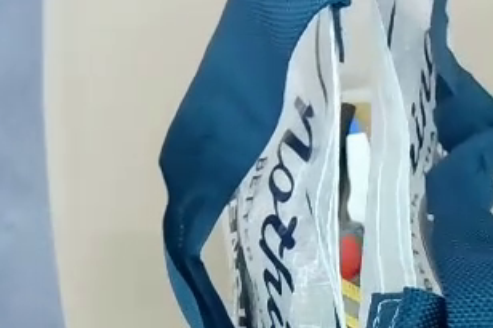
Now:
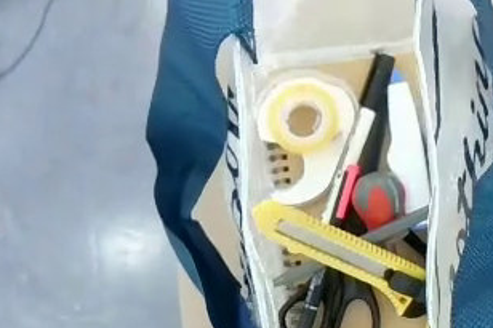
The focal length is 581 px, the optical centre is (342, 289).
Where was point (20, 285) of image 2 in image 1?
[3, 183]
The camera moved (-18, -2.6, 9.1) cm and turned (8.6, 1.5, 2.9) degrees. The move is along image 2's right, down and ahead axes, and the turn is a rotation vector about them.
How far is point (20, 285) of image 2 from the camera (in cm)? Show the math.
Same point in image 1: (3, 183)
Lens distortion: too large to triangulate
Depth by eye ≈ 141.3 cm
